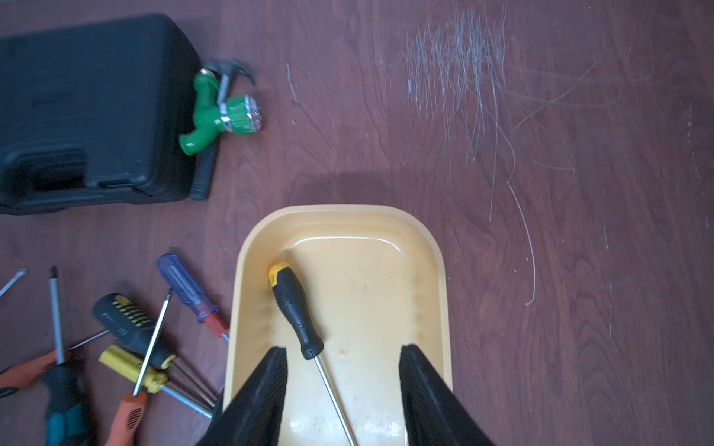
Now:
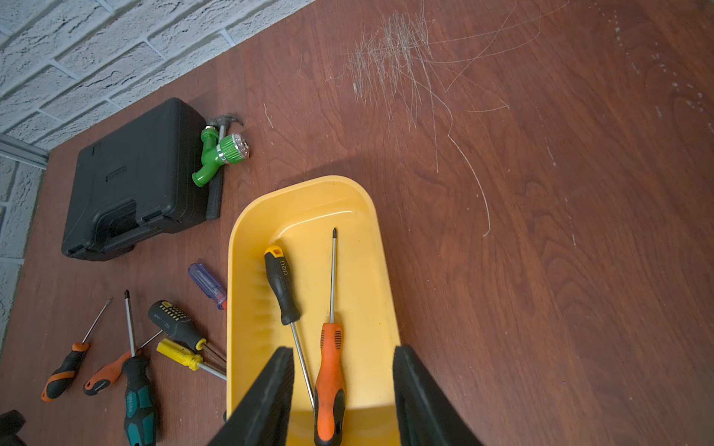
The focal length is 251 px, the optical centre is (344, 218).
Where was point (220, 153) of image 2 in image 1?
[224, 116]
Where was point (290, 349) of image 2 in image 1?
on the gripper
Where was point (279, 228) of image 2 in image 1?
[294, 239]
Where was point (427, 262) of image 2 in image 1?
[464, 319]
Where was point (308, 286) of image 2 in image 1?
[322, 318]
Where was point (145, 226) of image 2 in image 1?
[100, 193]
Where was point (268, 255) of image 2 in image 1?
[282, 275]
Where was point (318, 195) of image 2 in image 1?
[363, 220]
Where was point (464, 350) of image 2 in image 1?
[488, 422]
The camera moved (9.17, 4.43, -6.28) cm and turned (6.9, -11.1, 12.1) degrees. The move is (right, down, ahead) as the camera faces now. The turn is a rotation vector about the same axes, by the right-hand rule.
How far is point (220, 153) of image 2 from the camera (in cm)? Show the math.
In image 1: (224, 116)
Lens distortion: small
With the camera's turn undone = (224, 116) rotated by (-6.9, 11.1, -12.1) degrees = (269, 175)
Parallax in x = 269 - 220 = 49 px
Pixels from centre = 269 - 344 = -75 px
Depth = (focal length · move right - pixels from centre · move ahead) / parallax = (251 · 9.17 - (-75) · (-6.28)) / 49 = (2301.67 - 471) / 49 = 1830.67 / 49 = 37.4 cm
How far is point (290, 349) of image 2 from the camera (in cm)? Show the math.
In image 1: it moves with the camera, so can't triangulate
Depth by eye ≈ 9.3 cm
